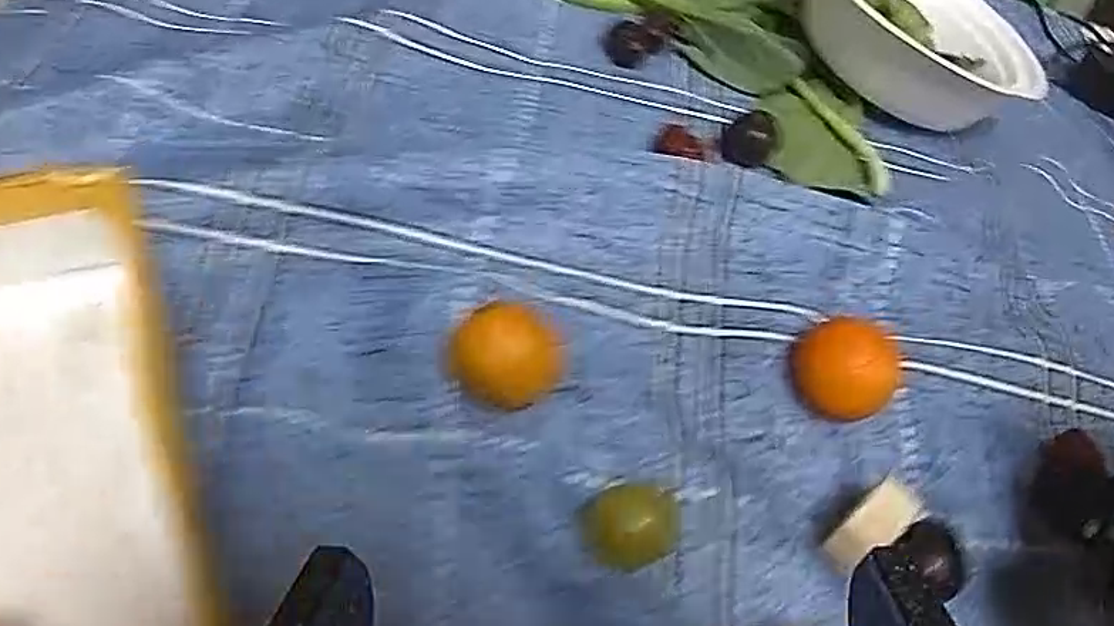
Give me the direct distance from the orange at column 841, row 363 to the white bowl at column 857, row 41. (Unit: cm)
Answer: About 20.0 cm.
